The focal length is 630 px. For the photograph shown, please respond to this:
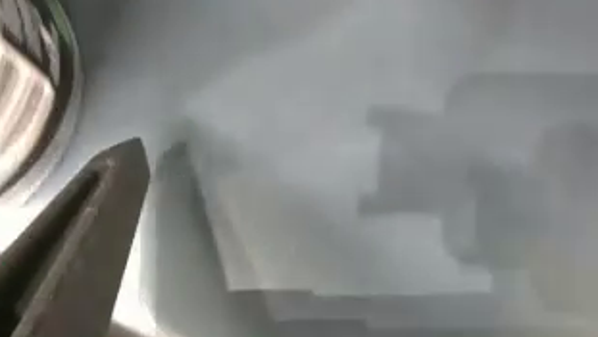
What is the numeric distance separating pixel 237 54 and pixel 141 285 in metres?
0.056

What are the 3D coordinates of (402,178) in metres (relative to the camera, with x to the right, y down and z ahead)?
(0.024, 0.002, 0.144)

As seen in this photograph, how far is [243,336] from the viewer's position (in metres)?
0.134

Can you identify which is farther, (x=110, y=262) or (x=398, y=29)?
(x=398, y=29)

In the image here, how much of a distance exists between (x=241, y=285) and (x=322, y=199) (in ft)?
0.085

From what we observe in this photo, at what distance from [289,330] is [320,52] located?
0.064 m

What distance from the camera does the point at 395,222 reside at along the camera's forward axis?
0.463 feet

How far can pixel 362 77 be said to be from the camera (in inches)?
5.88

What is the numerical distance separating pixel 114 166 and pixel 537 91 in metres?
0.098

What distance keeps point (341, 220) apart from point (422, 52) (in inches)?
1.79

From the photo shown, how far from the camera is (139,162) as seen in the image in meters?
0.130

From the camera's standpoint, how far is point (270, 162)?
0.470ft

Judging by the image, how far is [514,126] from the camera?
14.8 centimetres

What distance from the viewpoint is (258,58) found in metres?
0.150

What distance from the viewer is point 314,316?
0.444ft

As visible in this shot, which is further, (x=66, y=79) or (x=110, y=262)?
(x=66, y=79)

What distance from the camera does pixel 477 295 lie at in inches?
5.42

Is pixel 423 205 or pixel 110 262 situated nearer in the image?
pixel 110 262

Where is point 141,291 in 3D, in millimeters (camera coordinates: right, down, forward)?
(-33, 26, 135)

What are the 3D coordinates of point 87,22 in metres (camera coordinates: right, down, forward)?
(-0.048, -0.034, 0.151)
